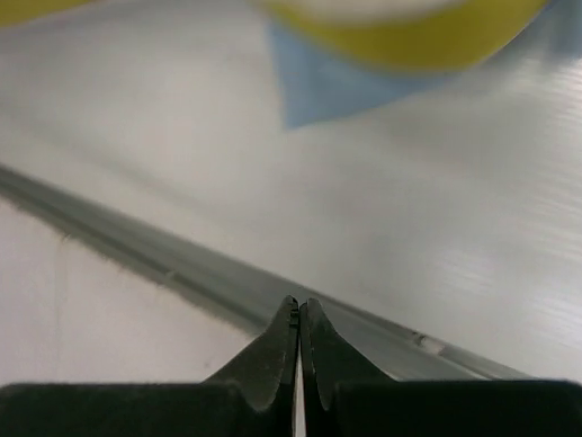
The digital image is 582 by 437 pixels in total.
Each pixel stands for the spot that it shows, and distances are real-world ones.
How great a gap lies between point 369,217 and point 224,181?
9.7cm

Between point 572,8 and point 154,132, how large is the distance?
243mm

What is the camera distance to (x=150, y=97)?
0.292 meters

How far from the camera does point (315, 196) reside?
0.257 meters

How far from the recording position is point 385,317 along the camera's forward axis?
10.04 inches

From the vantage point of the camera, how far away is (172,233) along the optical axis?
0.312m

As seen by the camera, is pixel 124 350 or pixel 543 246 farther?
pixel 124 350

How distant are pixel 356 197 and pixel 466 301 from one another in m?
0.083

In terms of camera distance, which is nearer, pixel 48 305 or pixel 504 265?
pixel 504 265

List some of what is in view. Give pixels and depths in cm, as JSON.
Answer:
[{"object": "grey strip", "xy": [164, 268], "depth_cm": 32.3}]

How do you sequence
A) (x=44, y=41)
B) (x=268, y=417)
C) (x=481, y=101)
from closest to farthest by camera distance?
(x=268, y=417)
(x=481, y=101)
(x=44, y=41)

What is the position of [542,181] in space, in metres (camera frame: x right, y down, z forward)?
(0.120, -0.017, 0.204)

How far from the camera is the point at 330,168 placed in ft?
0.817

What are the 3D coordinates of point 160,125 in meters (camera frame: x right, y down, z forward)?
(-0.087, -0.061, 0.294)

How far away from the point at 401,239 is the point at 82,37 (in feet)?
0.832

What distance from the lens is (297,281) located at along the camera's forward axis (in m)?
0.276

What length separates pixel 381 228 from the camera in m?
0.244

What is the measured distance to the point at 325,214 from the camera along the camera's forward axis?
257mm
